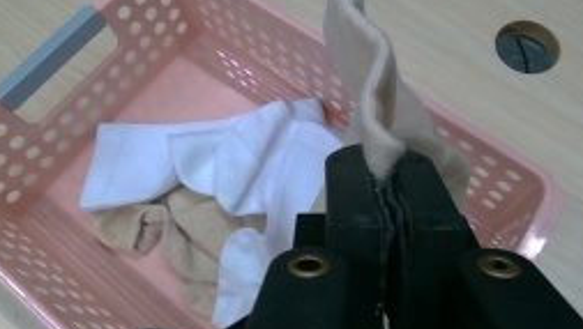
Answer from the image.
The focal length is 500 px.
From this vantage point, how far off is the spot at (x=146, y=83)? Answer: about 39 cm
Camera-to-spot at (x=8, y=72) range? Answer: about 41 cm
When you look at this photo, can you tell me which of the two, the spot at (x=395, y=210) or the spot at (x=102, y=65), is positioned farther away from the camera that took it? Answer: the spot at (x=102, y=65)
Tell me the distance from the camera to the spot at (x=35, y=74). Answer: about 31 cm
Is the spot at (x=551, y=265) nearer than 19 cm to the camera or not? Answer: no
